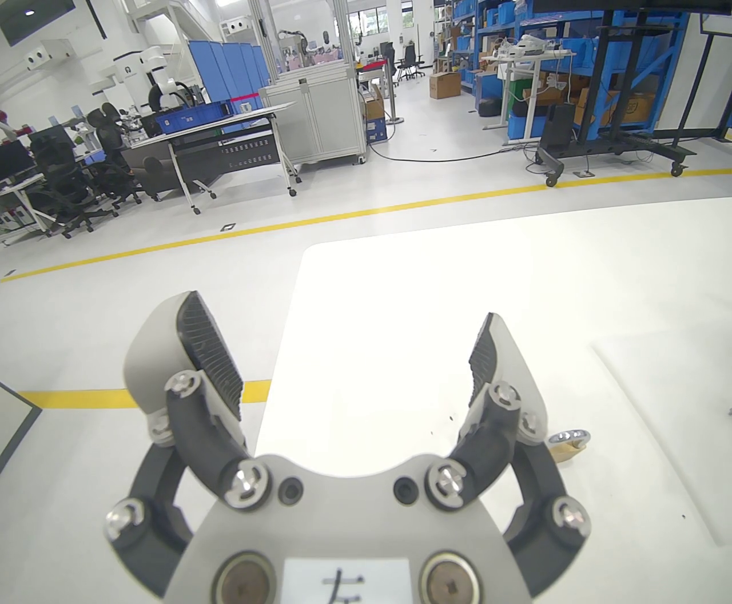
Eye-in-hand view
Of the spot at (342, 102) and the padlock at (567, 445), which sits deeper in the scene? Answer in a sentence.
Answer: Of the spot at (342, 102) and the padlock at (567, 445), the one sitting further away is the spot at (342, 102).
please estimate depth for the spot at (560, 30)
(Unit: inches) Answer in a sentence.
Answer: Relative to the camera, the spot at (560, 30) sits at a depth of 113.2 in.
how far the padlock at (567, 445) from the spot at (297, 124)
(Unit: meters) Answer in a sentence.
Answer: The distance from the padlock at (567, 445) to the spot at (297, 124) is 3.588 m.
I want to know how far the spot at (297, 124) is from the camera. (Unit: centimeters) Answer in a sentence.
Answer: The camera is separated from the spot at (297, 124) by 299.5 cm.
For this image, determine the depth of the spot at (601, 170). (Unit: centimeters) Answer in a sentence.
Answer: Relative to the camera, the spot at (601, 170) sits at a depth of 206.5 cm.
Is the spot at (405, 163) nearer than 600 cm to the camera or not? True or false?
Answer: True.
